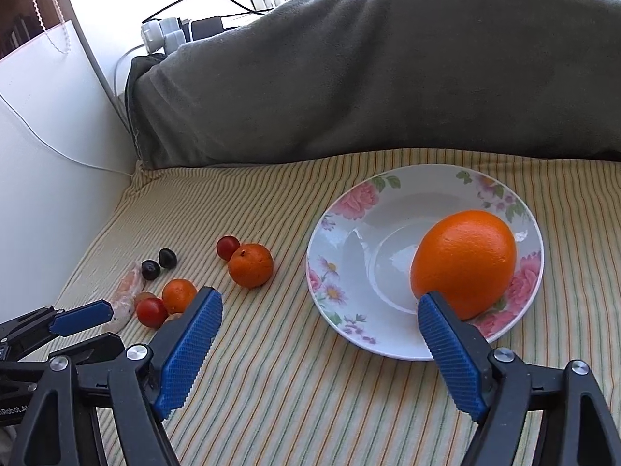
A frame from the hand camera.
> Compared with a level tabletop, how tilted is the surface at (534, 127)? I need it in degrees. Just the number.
87
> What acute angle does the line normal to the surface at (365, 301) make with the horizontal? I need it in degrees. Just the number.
59
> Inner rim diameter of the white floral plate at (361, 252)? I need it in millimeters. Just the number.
167
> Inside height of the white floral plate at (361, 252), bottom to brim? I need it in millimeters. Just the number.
28
